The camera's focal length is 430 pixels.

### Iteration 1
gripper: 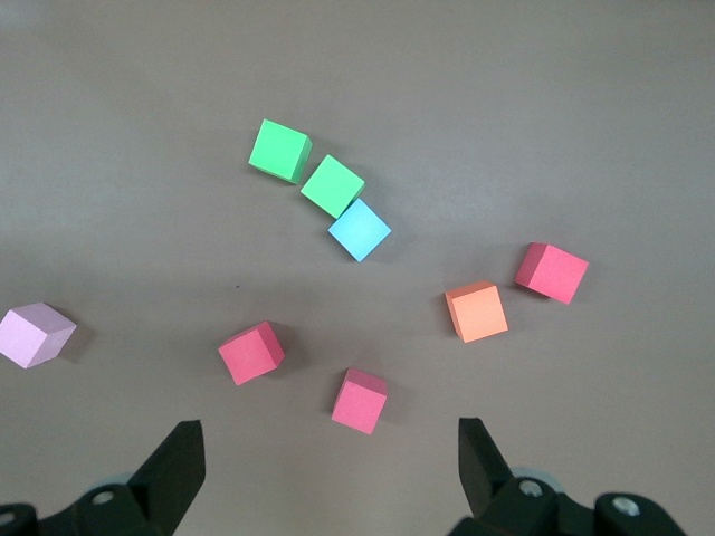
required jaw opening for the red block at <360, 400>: 6 cm.

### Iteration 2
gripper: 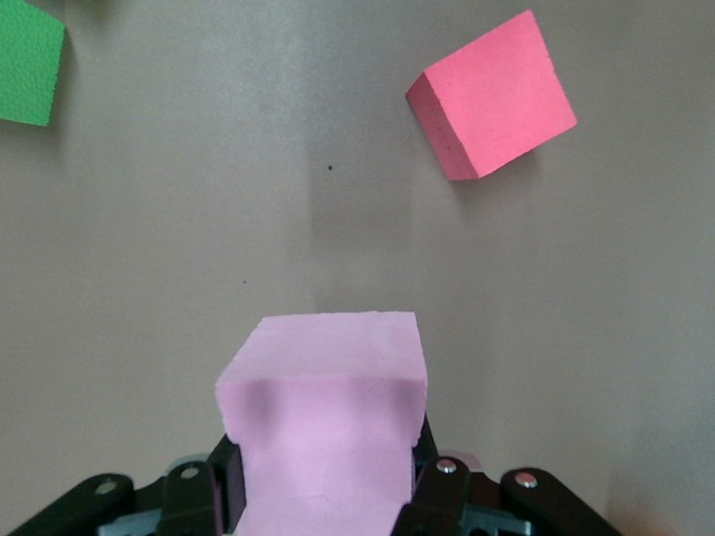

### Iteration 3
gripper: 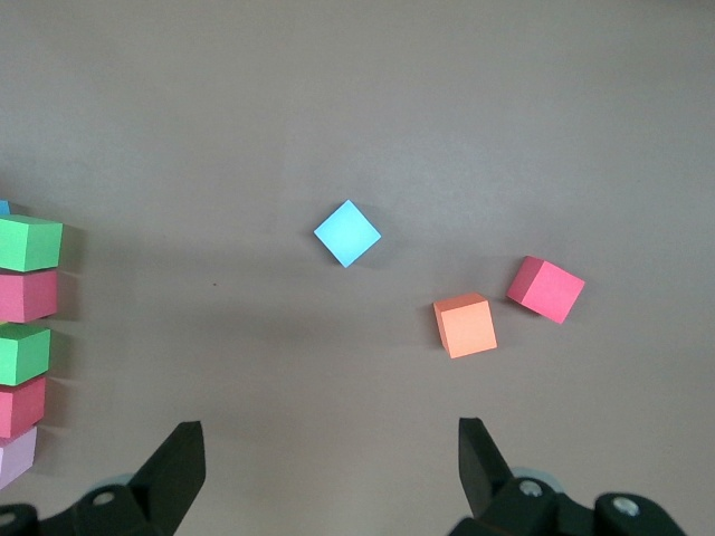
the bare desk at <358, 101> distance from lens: 56 cm.
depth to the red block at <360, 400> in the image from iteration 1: 58 cm.
